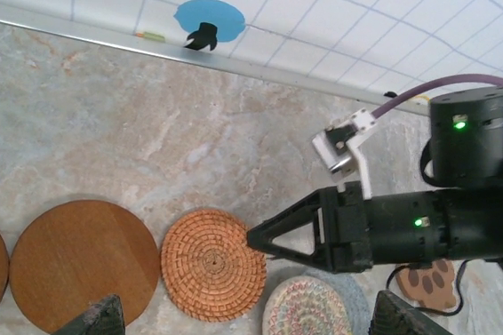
**Question:** If the arm reached for the image centre instead of the wooden coaster at [87, 250], which way would it need to shift to reach the wooden coaster at [87, 250], left or right?
**Answer:** left

**Question:** Dragging the wooden coaster at [87, 250] to the right in the image: away from the centre or toward the centre?
**Answer:** toward the centre

